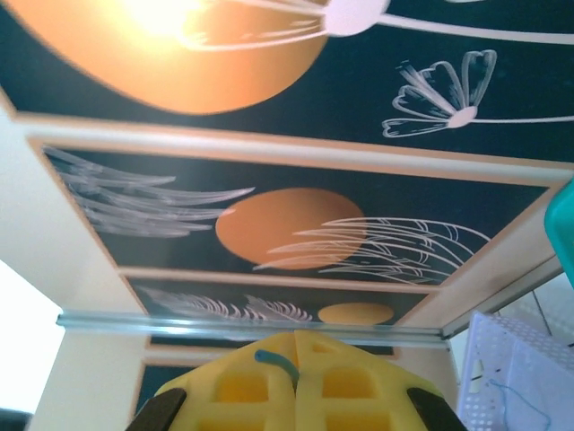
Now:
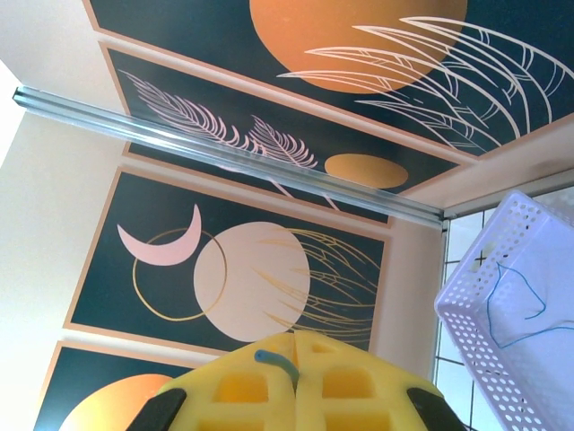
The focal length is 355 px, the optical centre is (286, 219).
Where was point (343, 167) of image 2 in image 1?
[335, 315]
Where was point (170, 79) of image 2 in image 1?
[174, 285]
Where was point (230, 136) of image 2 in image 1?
[232, 312]
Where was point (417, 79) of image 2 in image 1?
[355, 251]
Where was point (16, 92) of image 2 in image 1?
[58, 318]
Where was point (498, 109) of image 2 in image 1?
[427, 255]
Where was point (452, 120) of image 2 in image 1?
[399, 268]
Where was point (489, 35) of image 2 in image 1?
[387, 220]
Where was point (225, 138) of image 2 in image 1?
[229, 314]
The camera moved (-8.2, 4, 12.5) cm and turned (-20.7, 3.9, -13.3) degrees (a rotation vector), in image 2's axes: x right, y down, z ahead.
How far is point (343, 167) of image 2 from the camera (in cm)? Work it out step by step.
Match in image 1: (335, 315)
Lens distortion: small
Corrected for the turn = (335, 315) rotated by (20.7, -3.9, 13.3) degrees = (301, 191)
Shift in x = 301 − 343 = -42 px
Pixels from centre = 301 − 286 = 15 px
Depth = (focal length × move right − pixels from centre × move ahead) / shift = (355 × (-8.2) − 15 × 12.5) / (-42) = (-2911 − 187.5) / (-42) = -3098.5 / (-42) = 73.8 cm
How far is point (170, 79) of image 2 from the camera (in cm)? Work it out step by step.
Match in image 1: (174, 285)
Lens distortion: small
Corrected for the turn = (174, 285) rotated by (20.7, -3.9, 13.3) degrees = (148, 125)
Shift in y = 125 − 79 = 46 px
Pixels from centre = 125 − 219 = -94 px
Depth = (focal length × move down − pixels from centre × move ahead) / shift = (355 × 4 − (-94) × 12.5) / 46 = (1420 − (-1175)) / 46 = 2595 / 46 = 56.4 cm
